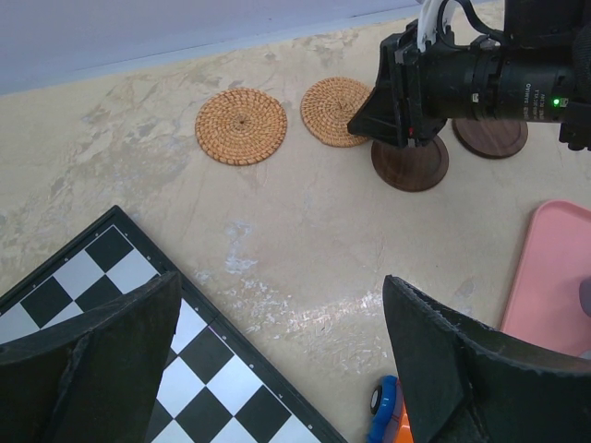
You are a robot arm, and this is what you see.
Is the Euclidean distance from the gripper fingertips to the pink tray at column 545, row 316 greater than 7 in? Yes or no?
Answer: Yes.
Which horizontal direction in the frame leads the chessboard at column 223, row 394 to the pink tray at column 545, row 316?
Answer: right
Is the dark brown coaster at column 413, row 170 out of reach for the gripper fingertips if they can only go 8.4 in in a straight line? Yes or no?
Answer: Yes.
The pink tray at column 545, row 316 is fixed in place; which horizontal direction should the woven orange-tan round coaster at column 241, row 125 be shifted to reach it?
Answer: right
